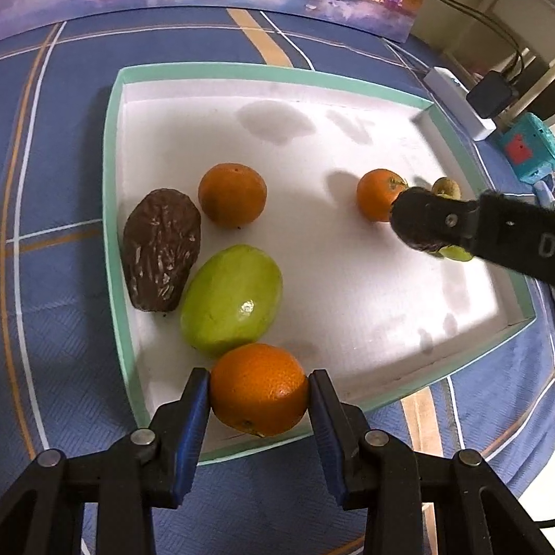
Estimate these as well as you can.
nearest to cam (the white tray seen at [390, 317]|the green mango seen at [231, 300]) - the green mango
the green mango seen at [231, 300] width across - 3.8cm
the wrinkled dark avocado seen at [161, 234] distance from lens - 13.2cm
